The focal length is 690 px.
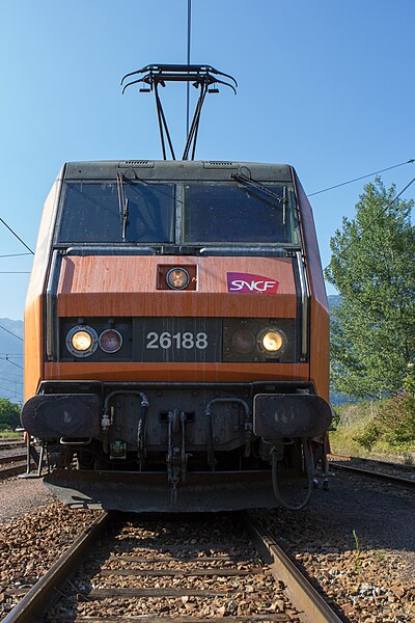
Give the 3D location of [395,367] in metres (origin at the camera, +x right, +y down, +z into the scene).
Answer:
(7.46, 2.20, 27.39)

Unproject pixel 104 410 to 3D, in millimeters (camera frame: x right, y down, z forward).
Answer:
(-799, 767, 5348)

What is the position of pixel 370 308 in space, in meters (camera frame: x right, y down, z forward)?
(6.91, -0.11, 29.22)

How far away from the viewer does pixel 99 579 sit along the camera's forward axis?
14.3ft

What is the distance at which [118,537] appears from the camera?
18.7ft

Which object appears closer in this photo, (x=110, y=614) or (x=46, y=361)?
(x=110, y=614)

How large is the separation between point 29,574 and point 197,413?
172cm

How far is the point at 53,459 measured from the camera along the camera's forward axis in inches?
220

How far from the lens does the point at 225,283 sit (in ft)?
18.3

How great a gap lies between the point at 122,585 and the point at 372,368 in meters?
24.8

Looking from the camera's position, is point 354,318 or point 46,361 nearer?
point 46,361

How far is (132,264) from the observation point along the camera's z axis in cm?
576

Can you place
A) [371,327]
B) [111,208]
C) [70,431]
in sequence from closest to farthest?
[70,431], [111,208], [371,327]

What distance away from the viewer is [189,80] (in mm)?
7598

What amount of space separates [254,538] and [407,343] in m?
23.8

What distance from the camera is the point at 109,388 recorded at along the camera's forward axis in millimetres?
5480

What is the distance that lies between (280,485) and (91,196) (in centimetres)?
309

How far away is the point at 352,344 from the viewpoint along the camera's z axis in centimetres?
2988

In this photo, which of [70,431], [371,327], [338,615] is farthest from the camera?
[371,327]

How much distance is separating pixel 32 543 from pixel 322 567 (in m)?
2.24

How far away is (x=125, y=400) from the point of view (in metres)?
5.46

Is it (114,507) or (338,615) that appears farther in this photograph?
(114,507)

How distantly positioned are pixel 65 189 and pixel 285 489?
11.0 feet
